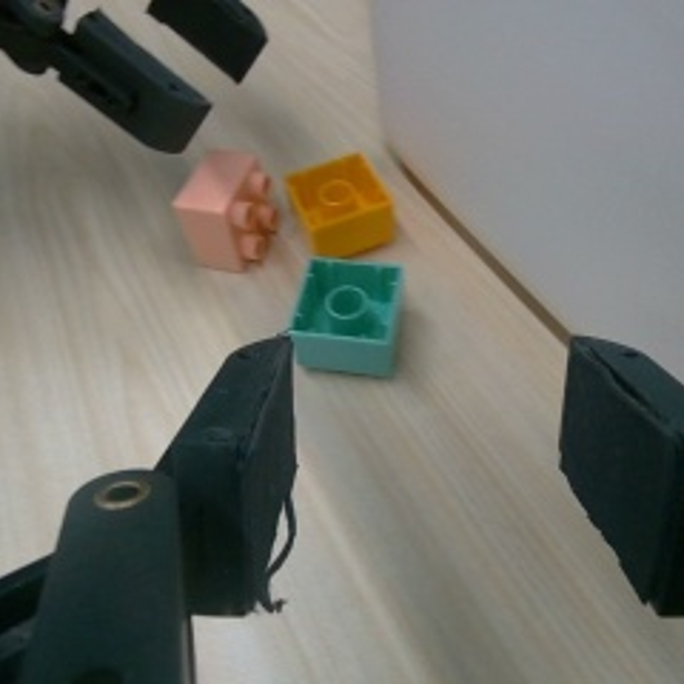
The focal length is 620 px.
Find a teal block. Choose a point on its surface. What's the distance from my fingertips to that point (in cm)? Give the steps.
Where the fingertips would meet: pixel (424, 377), depth ≈ 11.2 cm
Teal block: pixel (343, 323), depth ≈ 19.3 cm
Ahead = object depth - fingertip depth = 19.3 - 11.2 = 8.1 cm
Right of the fingertips ≈ -1.9 cm
Down from the fingertips ≈ -1.2 cm
Distance = sqrt(ahead^2 + right^2 + down^2) = sqrt(8.1^2 + (-1.9)^2 + (-1.2)^2) = 8.4 cm
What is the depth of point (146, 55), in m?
0.174
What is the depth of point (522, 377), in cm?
20.0
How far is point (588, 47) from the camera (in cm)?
13.3
